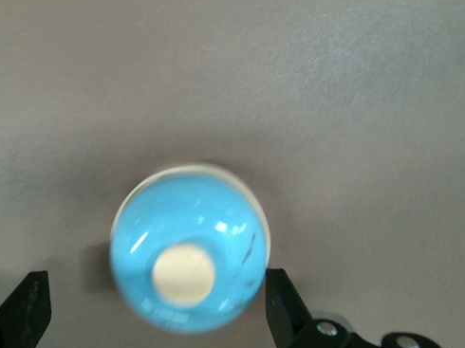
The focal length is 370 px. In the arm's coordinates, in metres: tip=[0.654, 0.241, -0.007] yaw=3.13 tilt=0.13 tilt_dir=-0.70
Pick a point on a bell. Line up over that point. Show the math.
Bell: pixel (189, 263)
Where the gripper would land: (157, 276)
Gap right in the image: about 0.018 m
Gap up in the image: about 0.019 m
Image right, in the arm's axes = (cos(yaw), sin(yaw)) = (cos(3.13), sin(3.13)) = (-1.000, 0.012)
Image up, in the arm's axes = (-sin(yaw), cos(yaw)) = (-0.012, -1.000)
Move = gap right * image right + gap up * image up = 0.018 * (-1.000, 0.012) + 0.019 * (-0.012, -1.000) = (-0.018, -0.019) m
Target = tip + move = (0.654, 0.241) + (-0.018, -0.019) = (0.636, 0.222) m
Distance to move = sqrt((-0.018)^2 + (-0.019)^2) = 0.026 m
Lined up already (within 0.02 m)? 0.026 >= 0.02, so no
